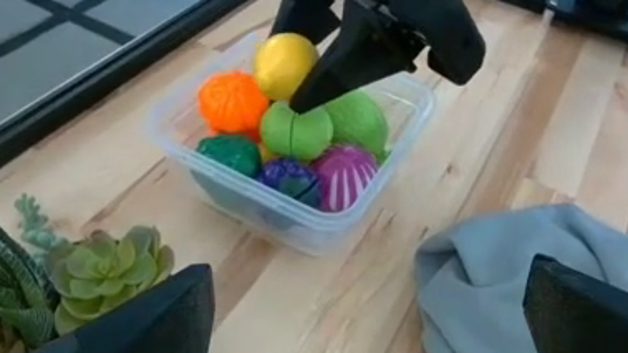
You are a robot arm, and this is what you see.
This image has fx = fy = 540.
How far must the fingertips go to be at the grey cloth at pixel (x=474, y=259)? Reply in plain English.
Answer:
Looks like 244 mm.
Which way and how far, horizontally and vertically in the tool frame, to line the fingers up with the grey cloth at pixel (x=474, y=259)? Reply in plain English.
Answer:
Move 88 mm right and 99 mm down.
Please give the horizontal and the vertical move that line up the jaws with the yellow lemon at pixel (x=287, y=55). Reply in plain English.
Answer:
Move 29 mm left and 21 mm up.
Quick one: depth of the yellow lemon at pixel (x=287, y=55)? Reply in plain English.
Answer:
Roughly 332 mm.
